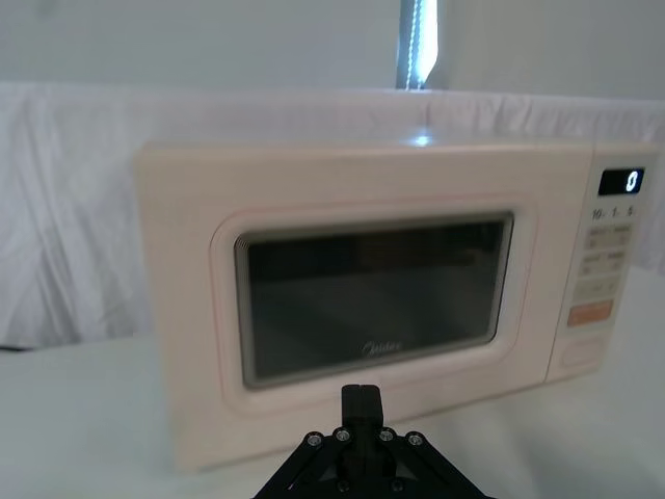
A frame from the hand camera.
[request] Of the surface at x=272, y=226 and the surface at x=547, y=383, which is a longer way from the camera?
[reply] The farther one is the surface at x=547, y=383.
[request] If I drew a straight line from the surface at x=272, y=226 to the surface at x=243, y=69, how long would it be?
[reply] approx 0.588 m
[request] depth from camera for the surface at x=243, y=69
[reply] I'd estimate 0.744 m.
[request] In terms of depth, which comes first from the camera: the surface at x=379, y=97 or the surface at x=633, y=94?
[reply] I'd say the surface at x=379, y=97.
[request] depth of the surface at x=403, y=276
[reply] The depth is 0.321 m.
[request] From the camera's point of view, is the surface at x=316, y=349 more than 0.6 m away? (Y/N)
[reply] N
